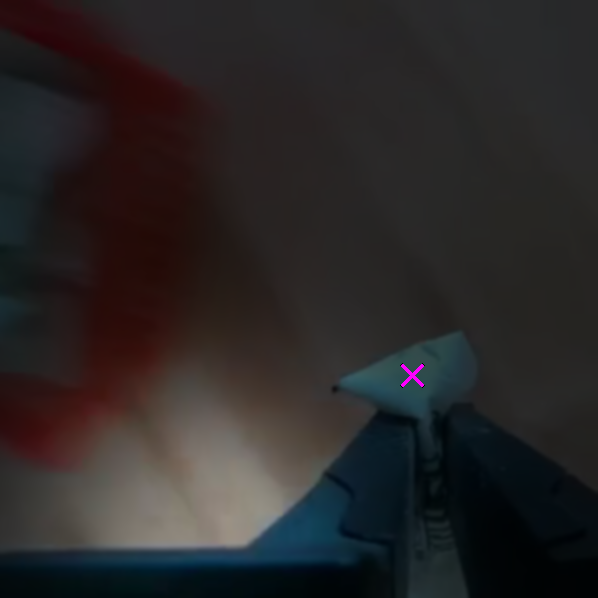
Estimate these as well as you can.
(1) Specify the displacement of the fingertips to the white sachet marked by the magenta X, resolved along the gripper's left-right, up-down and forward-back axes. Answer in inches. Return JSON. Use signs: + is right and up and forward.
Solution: {"right_in": -0.2, "up_in": 0.4, "forward_in": -0.1}
